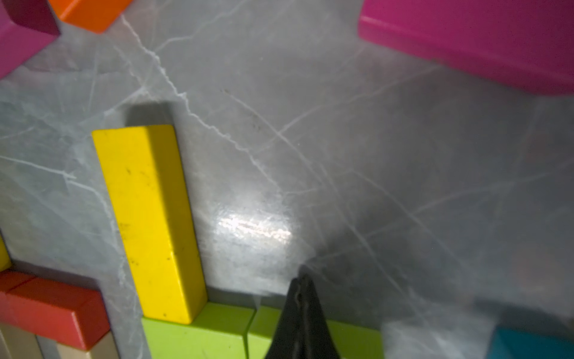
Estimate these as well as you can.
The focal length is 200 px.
what depth is the yellow block seen at [138, 153] at
Reply in plain English.
Answer:
0.083 m or so.
How much is the width of the yellow block seen at [138, 153]? Reply in plain English.
Answer:
Just about 0.033 m.
how long the yellow block seen at [138, 153] in real life
Reply in plain English.
Answer:
Estimated 0.091 m.
